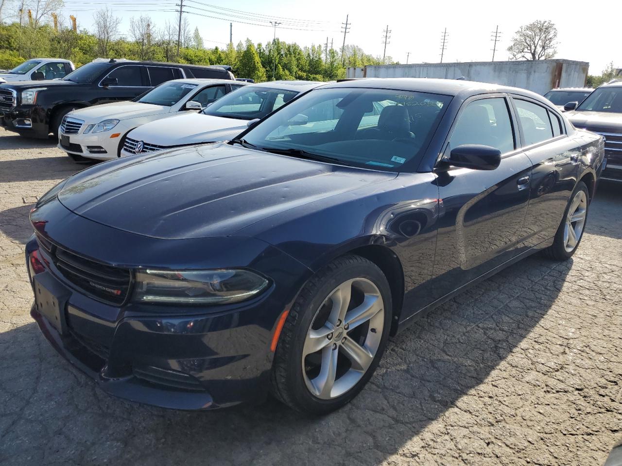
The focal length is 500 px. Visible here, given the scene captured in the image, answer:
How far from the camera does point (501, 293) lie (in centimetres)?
404

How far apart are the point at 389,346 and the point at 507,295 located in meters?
1.39

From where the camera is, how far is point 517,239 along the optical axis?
369cm

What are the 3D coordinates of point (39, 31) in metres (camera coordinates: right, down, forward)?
(-21.73, -16.10, 40.00)

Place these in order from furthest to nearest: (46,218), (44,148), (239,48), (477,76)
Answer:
(239,48)
(477,76)
(44,148)
(46,218)

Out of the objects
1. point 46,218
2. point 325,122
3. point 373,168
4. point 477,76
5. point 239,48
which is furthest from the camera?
point 239,48

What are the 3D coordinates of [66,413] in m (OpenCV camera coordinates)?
(-1.16, 0.86, 2.38)

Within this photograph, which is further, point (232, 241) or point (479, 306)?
point (479, 306)

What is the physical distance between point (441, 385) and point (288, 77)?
54.4 meters

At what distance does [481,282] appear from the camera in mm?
3809

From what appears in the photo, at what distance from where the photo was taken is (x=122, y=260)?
1.95 meters

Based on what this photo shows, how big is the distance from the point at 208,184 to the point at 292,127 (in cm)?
123

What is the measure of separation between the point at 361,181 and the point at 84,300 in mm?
1447

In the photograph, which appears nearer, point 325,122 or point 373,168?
point 373,168

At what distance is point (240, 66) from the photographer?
4875 centimetres

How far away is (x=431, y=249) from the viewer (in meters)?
2.78

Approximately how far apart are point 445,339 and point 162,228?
2046mm

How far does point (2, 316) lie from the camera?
324cm

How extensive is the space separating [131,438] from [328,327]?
1009 mm

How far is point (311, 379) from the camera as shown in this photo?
7.84 feet

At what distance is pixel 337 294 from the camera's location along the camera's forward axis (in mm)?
2316

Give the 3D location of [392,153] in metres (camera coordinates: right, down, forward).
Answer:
(0.49, -0.48, 3.02)

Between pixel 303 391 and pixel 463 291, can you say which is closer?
pixel 303 391
